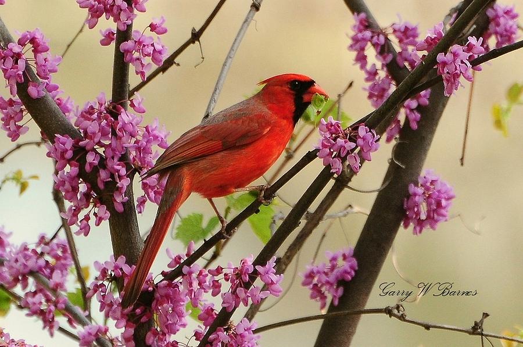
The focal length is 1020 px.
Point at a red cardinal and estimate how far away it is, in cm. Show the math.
Location: (224, 156)
Edges: (121, 304), (303, 75)
Size in pixels = sqrt((303 - 121)^2 + (304 - 75)^2) = 293 px
Real size ≈ 21.0 cm
Depth = focal length * real size / size in pixels = 1020 * 21.0 / 293 = 73.1 cm
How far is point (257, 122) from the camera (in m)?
0.759
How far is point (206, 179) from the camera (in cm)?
71.4
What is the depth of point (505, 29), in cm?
70.3
